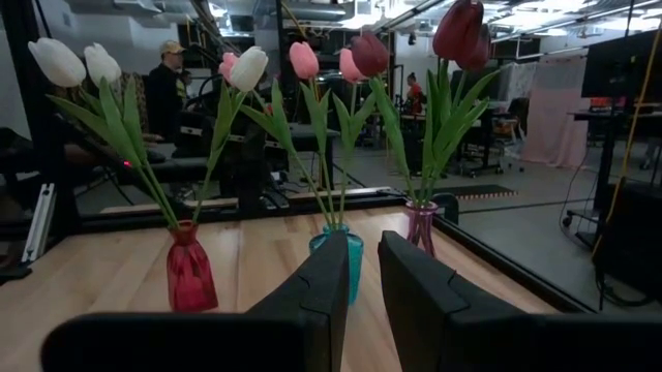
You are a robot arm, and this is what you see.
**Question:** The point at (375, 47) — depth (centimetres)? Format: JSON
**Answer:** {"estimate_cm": 34.4}

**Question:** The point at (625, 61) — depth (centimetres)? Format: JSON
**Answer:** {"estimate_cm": 228.1}

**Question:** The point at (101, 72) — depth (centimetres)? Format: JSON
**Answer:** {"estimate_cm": 35.1}

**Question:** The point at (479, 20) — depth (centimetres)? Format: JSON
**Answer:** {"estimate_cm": 25.9}

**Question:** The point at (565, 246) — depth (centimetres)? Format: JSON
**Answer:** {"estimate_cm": 241.0}

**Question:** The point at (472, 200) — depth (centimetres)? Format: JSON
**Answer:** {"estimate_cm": 353.4}

